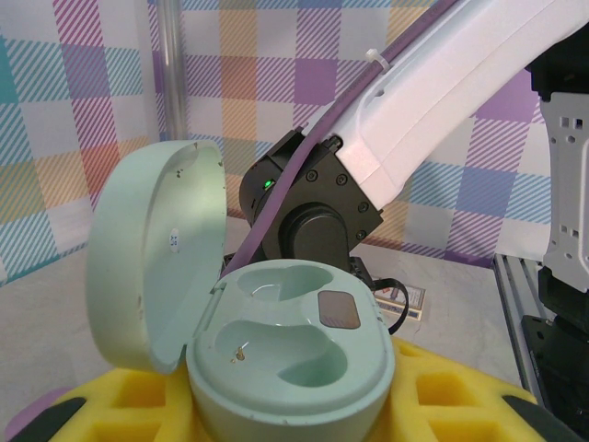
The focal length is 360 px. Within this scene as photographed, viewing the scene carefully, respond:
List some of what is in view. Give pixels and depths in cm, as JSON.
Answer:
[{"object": "mint green case", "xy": [293, 361], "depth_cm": 6.5}]

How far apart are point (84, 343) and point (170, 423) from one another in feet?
1.514

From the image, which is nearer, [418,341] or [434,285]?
[418,341]

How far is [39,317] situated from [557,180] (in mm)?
615

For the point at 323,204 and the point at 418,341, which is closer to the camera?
the point at 323,204

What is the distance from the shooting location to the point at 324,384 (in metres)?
0.065

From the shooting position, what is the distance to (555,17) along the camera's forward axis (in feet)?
0.648

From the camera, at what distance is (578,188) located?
29.5 cm

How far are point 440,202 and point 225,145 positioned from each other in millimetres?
494

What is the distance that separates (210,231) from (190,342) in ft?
0.114

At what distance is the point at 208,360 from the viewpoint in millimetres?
61

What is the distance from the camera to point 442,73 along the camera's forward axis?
19.4cm

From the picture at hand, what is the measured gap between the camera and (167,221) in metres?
0.074

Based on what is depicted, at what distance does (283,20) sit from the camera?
71.2 cm

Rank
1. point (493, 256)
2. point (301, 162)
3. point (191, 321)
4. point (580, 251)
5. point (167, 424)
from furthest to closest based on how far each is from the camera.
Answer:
1. point (493, 256)
2. point (580, 251)
3. point (301, 162)
4. point (191, 321)
5. point (167, 424)

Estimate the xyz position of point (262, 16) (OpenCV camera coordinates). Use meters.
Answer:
(-0.054, -0.416, 0.724)

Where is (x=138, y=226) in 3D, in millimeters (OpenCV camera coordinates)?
(-20, 1, 48)

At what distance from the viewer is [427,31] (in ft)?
0.673
